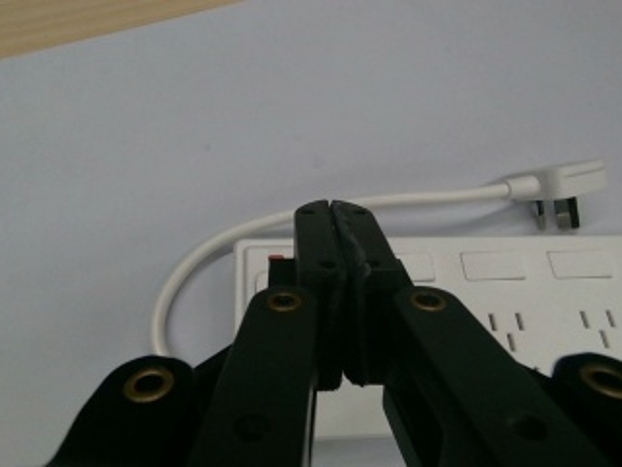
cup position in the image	cup not visible
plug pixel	column 560, row 183
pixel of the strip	column 510, row 292
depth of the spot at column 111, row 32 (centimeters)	27.3
